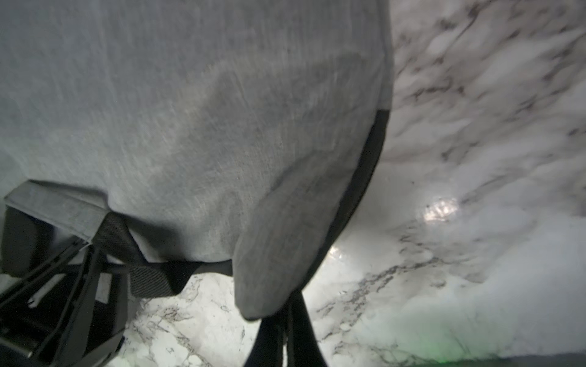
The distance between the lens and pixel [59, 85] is 12.6 cm.
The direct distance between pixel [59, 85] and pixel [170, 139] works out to 8.8 cm.
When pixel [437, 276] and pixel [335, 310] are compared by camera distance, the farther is pixel [335, 310].
